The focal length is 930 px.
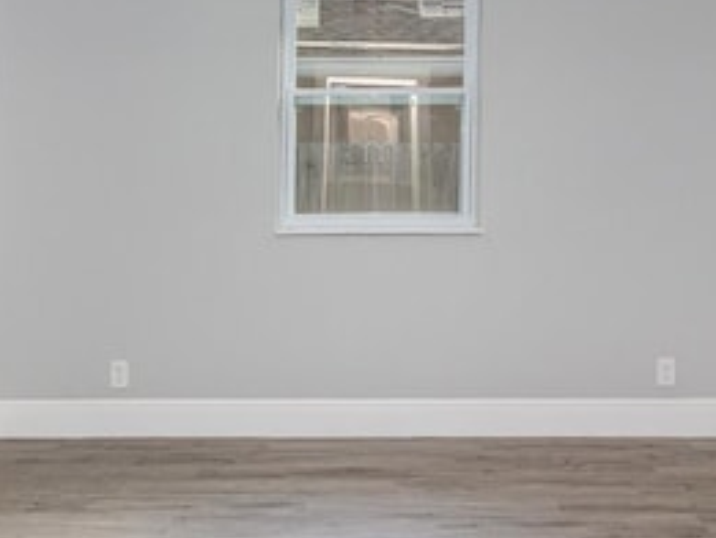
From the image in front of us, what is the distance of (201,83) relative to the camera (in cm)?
418

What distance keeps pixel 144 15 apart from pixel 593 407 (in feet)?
8.95

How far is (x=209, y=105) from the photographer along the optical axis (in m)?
4.19

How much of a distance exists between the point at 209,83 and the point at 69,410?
1616mm

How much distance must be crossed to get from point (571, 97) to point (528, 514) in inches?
72.6

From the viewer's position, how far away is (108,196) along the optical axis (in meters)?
4.24

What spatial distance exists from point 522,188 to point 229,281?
1.41 m

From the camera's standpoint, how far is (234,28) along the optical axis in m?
4.15

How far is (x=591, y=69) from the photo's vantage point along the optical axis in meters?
4.16

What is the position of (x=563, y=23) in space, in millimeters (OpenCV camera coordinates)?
(944, -1129, 4133)

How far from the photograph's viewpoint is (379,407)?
14.3ft

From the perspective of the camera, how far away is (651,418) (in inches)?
171

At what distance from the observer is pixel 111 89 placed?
418cm

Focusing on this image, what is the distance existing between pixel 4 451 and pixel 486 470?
6.83 ft

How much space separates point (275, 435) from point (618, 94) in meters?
2.21

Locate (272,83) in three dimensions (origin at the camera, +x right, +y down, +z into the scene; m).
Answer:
(-0.39, -0.86, 4.18)

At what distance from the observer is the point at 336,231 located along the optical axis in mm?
4265

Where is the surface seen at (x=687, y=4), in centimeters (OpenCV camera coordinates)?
(151, -122, 411)
